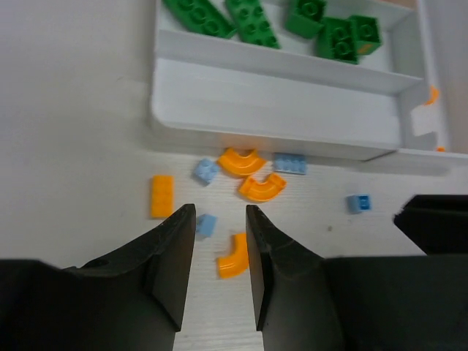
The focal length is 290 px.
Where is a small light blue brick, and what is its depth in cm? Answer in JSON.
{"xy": [287, 162], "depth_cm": 26.0}
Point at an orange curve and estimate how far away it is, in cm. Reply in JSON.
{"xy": [241, 166], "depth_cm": 24.2}
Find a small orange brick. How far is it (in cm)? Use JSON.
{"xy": [163, 183], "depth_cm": 21.9}
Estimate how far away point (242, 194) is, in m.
0.241
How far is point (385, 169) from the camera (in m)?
0.297
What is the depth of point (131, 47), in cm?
23.9
